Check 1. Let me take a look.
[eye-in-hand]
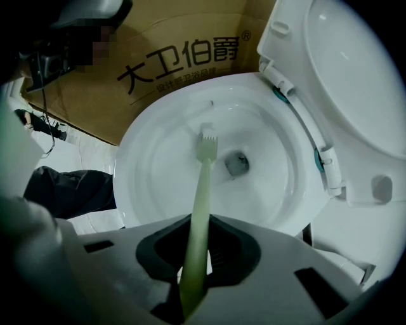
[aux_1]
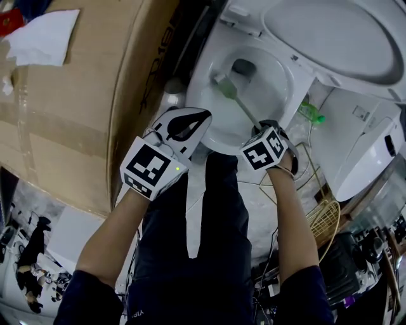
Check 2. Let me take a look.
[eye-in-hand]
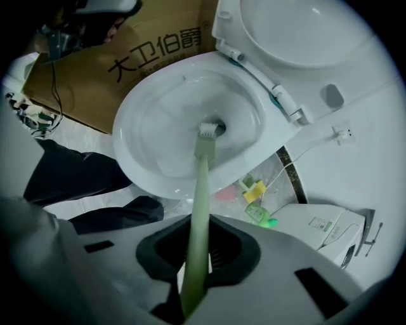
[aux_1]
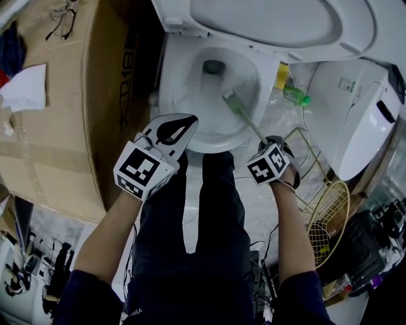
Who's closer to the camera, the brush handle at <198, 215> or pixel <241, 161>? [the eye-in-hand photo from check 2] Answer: The nearer one is the brush handle at <198, 215>.
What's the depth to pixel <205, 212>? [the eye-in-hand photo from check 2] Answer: That's 9.7 cm.
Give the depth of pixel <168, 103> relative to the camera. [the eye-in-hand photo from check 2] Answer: The depth is 27.0 cm.
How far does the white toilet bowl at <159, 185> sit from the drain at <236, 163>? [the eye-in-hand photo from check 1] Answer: 31.2 cm
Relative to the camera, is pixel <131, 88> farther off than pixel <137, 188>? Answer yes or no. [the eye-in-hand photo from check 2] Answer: no
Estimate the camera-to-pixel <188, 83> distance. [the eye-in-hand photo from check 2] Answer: Maybe 25.5 cm.
